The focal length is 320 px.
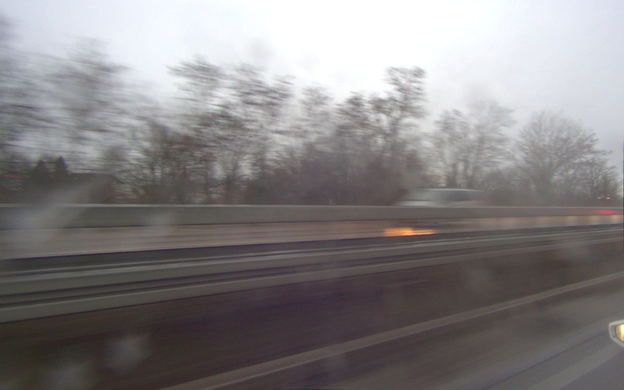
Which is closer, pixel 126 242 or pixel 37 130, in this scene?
pixel 126 242

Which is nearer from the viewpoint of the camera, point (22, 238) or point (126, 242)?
point (22, 238)

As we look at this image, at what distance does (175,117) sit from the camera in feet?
56.8

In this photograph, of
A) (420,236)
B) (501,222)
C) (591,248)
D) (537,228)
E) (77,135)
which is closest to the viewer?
(420,236)

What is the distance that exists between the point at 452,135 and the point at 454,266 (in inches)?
1065

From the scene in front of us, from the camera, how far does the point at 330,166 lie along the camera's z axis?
23.4 metres

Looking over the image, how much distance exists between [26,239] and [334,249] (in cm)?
283

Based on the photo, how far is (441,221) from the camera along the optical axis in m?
5.23

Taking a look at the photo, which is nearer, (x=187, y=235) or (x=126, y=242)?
(x=126, y=242)

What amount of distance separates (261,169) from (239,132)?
3.20 m

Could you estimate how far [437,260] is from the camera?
4667 millimetres

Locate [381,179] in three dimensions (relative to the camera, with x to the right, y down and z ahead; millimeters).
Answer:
(6586, -1703, 31375)

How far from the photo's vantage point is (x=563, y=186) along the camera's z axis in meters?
46.7

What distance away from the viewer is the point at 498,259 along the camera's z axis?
276 inches

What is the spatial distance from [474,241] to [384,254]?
1.89 m

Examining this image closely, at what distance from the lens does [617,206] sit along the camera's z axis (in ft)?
28.0

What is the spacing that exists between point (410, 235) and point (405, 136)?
21.5 meters

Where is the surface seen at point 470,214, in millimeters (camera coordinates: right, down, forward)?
(2672, 290, 5480)

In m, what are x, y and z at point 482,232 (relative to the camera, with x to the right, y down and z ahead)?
(3.16, 0.63, 6.00)

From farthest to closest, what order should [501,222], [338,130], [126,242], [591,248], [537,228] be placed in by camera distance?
[338,130], [591,248], [537,228], [501,222], [126,242]

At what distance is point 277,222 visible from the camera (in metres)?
3.68

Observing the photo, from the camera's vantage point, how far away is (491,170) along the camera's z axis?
35.9 meters

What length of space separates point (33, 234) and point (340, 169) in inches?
873
